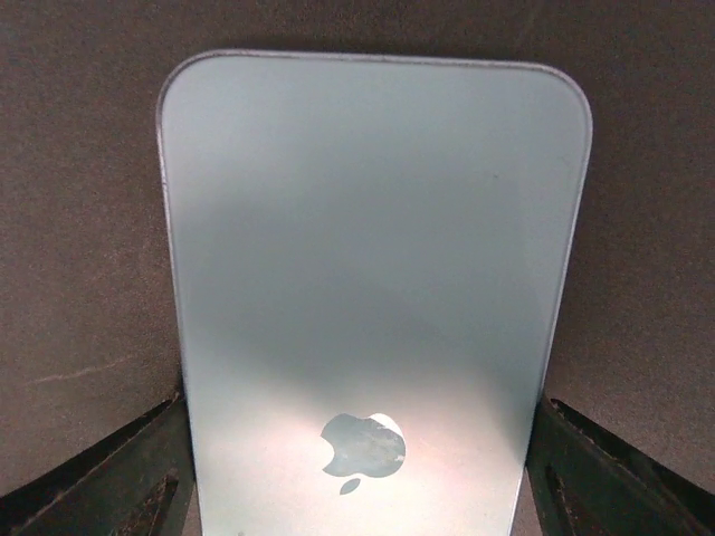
Q: Looking at this photo, what's the depth of the spot at pixel (x=232, y=418)?
a) 0.182 m b) 0.125 m c) 0.264 m d) 0.086 m
A: d
Q: What distance separates the spot at pixel (x=399, y=108) from the camera?
a) 0.033 m b) 0.069 m c) 0.308 m d) 0.146 m
A: b
Q: How far is the spot at pixel (x=503, y=276) from me, looking through this camera?
a) 0.078 m b) 0.167 m
A: a
Q: 0.09 m — is the spot at pixel (x=180, y=141) closer than that to the camera?
a) No b) Yes
A: b
Q: The spot at pixel (x=558, y=108) from the spot at pixel (x=239, y=187), distance?
a) 0.053 m b) 0.033 m
A: a
Q: Camera-to-spot at pixel (x=558, y=108) range?
a) 0.098 m b) 0.070 m c) 0.194 m d) 0.138 m
A: b
